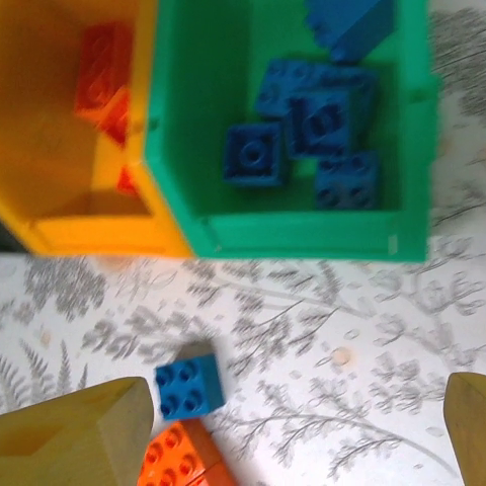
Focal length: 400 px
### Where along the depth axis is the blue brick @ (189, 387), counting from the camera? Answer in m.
0.222

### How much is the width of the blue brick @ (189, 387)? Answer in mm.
36

